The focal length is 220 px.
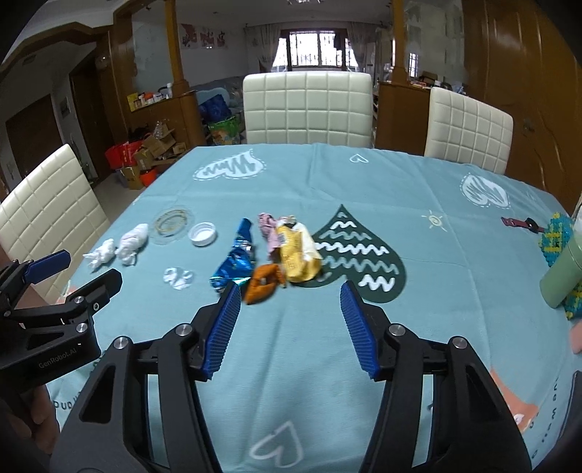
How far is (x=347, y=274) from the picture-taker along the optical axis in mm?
252

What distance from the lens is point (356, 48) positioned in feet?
12.327

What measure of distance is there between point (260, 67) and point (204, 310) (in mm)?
6222

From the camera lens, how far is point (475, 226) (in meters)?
0.295

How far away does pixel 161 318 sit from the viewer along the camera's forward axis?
215 mm

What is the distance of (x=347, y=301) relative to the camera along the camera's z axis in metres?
0.105

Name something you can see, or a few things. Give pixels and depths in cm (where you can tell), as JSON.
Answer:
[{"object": "yellow wrapper", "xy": [297, 255], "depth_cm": 25.2}, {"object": "green cup", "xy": [562, 277]}, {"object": "orange wrapper", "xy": [262, 284], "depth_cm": 23.0}]

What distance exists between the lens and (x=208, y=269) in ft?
0.879

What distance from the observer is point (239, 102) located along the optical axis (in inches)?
127.34

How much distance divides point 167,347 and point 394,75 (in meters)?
2.065

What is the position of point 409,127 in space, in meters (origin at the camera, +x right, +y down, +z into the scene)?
(0.996, -0.889, 1.531)

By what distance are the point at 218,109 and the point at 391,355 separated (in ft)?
9.566

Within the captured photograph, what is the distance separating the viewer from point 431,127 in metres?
0.552

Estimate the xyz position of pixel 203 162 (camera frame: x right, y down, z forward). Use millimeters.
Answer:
(-221, -183, 523)

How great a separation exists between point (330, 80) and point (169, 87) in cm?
207.7

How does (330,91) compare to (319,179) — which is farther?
(330,91)

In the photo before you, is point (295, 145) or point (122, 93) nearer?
point (295, 145)

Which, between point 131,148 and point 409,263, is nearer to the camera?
point 409,263
